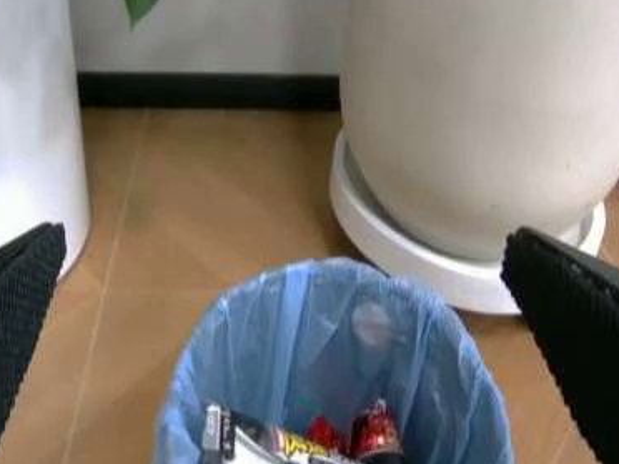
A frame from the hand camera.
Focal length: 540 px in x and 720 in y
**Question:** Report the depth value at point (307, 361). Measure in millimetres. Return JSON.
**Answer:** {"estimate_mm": 490}

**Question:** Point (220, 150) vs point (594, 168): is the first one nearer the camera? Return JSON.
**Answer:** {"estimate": false}

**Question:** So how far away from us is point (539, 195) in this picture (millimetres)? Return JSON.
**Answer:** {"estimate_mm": 661}

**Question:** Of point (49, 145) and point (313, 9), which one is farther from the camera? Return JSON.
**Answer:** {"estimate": "point (313, 9)"}

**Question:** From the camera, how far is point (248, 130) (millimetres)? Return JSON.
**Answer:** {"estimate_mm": 1091}

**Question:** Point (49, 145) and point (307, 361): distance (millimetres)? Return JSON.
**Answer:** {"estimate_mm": 436}

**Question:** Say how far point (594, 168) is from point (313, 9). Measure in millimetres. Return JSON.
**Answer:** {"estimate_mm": 593}

